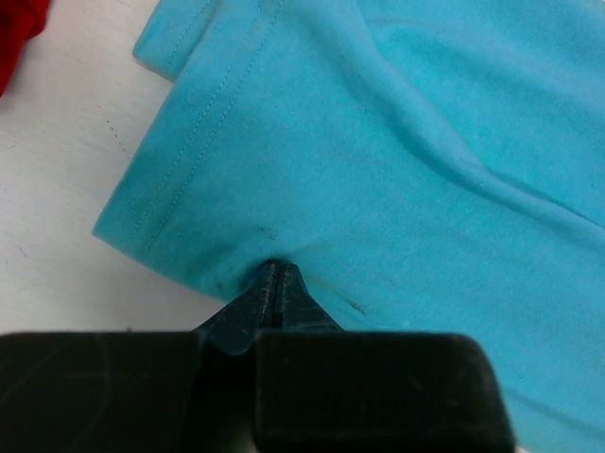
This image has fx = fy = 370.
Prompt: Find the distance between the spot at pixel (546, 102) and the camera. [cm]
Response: ~14.4 cm

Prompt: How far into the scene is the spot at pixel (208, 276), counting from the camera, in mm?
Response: ~148 mm

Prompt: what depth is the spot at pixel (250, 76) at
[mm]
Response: ~138 mm

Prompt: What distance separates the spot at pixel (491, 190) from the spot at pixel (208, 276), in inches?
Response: ~4.6 in

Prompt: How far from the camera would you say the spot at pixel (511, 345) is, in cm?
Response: ~15.8 cm

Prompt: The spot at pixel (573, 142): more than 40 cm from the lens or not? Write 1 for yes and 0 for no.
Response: 0

